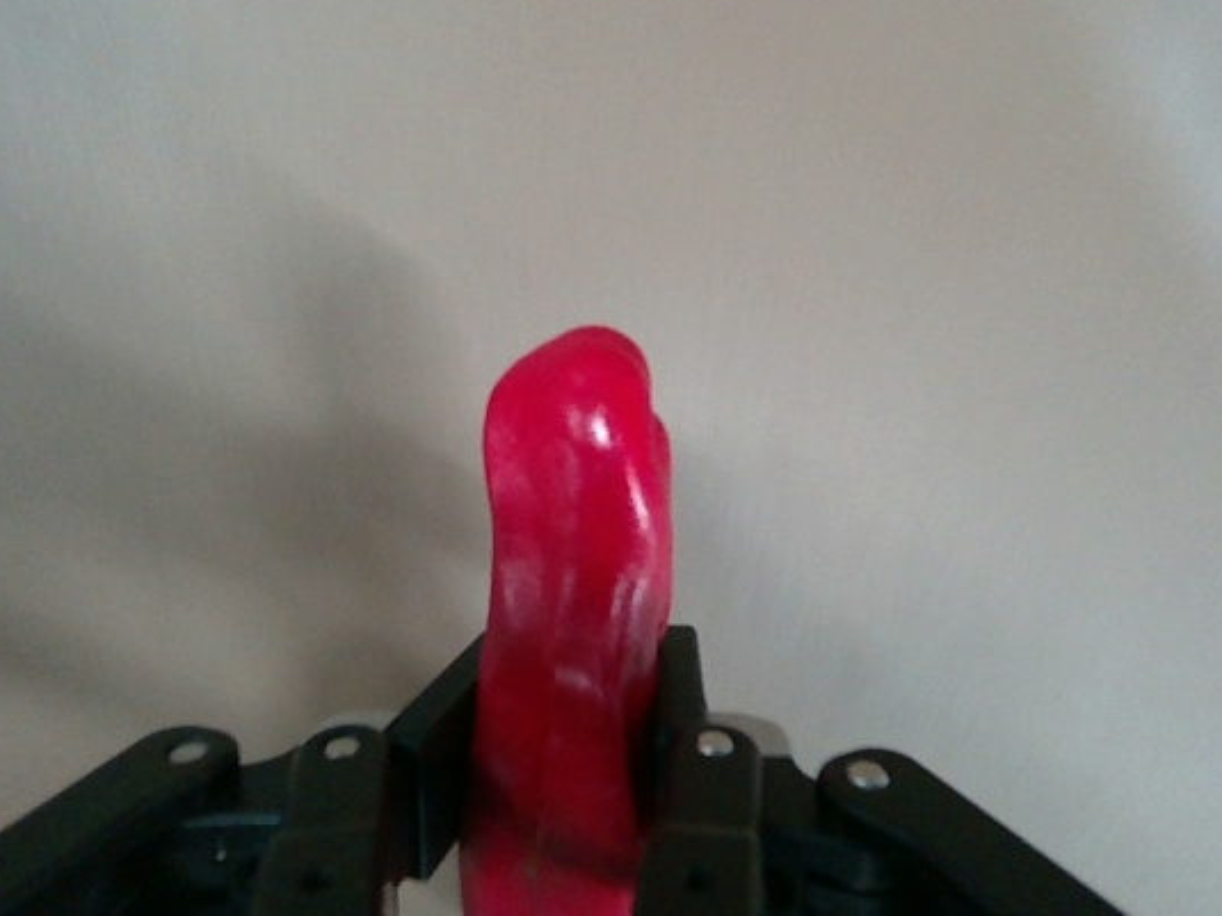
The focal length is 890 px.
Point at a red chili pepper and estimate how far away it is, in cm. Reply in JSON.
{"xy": [572, 576], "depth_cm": 11.5}
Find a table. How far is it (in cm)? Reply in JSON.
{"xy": [994, 163], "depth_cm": 23.6}
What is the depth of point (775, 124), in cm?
21.7
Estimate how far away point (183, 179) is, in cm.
18.1
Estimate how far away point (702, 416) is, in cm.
21.9
